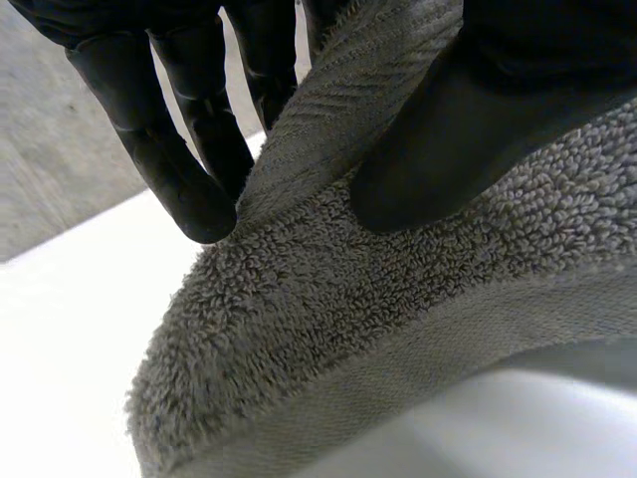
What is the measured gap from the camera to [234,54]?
711mm

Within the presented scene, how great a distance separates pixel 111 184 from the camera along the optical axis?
613 mm

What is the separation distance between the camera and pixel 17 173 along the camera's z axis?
1.756ft

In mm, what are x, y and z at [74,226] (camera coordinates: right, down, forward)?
(-372, -24, 587)

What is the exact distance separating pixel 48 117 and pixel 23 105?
3.0 cm

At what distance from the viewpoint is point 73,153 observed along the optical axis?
1.884ft

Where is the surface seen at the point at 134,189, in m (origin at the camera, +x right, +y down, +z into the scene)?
(-0.301, -0.086, 0.634)

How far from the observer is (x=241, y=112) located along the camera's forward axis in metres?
0.74

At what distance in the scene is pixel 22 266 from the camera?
467mm

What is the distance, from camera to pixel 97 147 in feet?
1.95

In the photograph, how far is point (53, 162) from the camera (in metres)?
0.56

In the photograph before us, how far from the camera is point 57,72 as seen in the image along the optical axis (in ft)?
1.80

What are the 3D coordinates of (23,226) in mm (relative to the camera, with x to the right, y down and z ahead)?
(-419, -22, 547)
